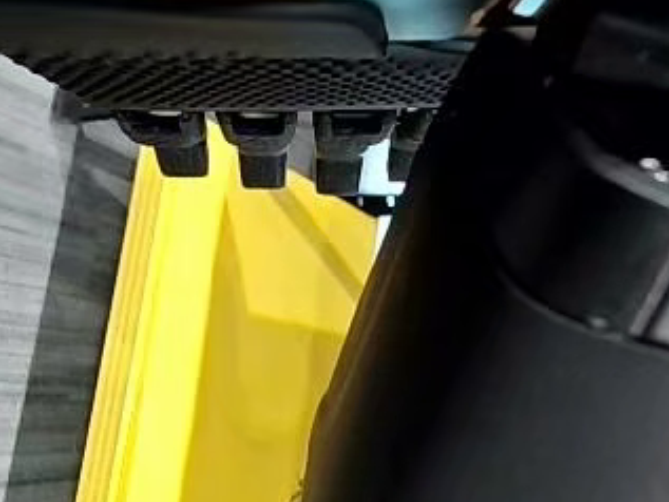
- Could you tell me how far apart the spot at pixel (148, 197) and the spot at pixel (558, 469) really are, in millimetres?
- Looks like 653 millimetres.
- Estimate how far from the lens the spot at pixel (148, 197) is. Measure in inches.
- That's 26.9 inches.
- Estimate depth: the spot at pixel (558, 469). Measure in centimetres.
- About 7.7 centimetres from the camera.
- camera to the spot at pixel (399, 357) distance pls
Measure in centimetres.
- The depth is 8.0 centimetres.
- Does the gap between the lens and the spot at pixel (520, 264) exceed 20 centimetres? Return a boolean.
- false
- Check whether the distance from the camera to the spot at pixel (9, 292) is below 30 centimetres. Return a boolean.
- false
